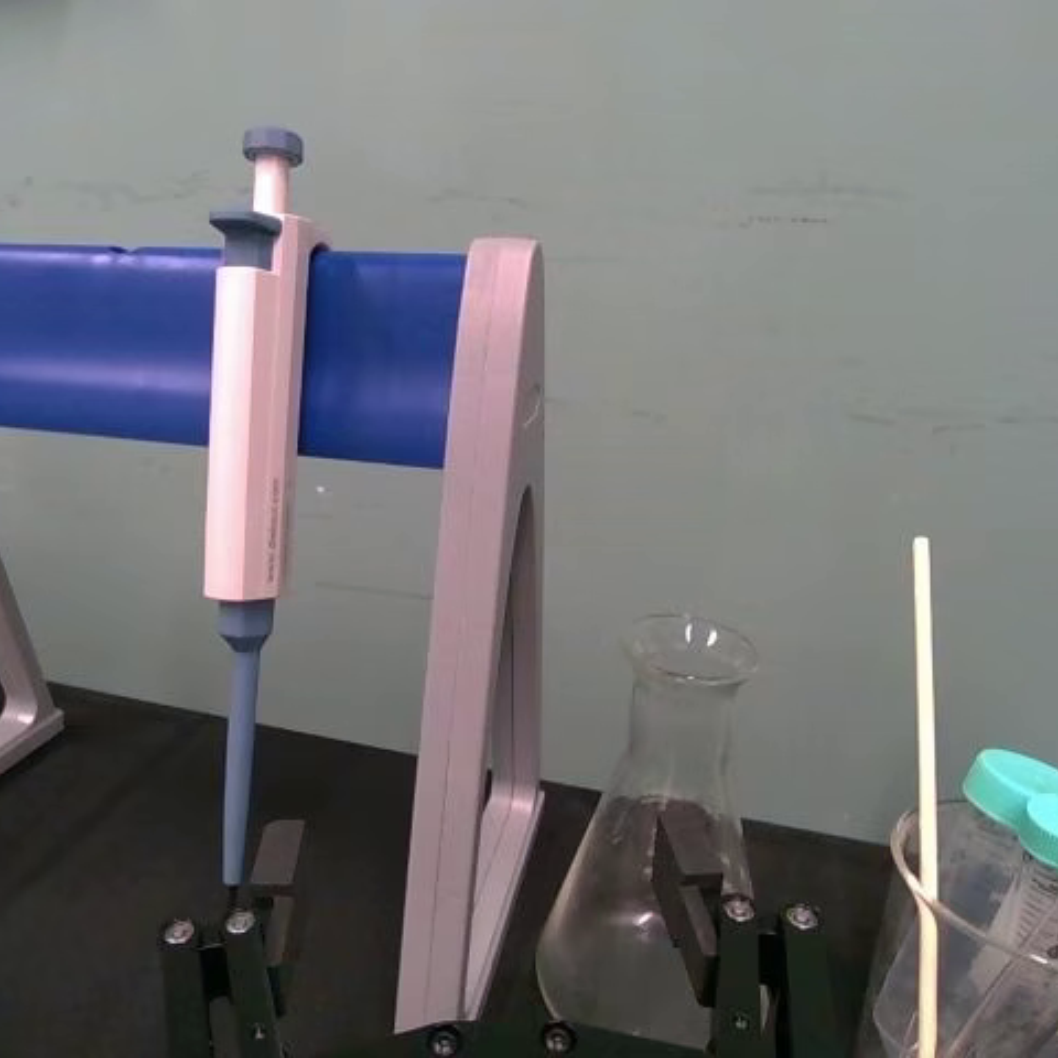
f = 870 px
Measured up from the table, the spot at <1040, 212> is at 0.283 m.
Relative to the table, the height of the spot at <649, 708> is 0.132 m.
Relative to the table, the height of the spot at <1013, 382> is 0.183 m.
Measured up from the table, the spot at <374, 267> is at 0.263 m.
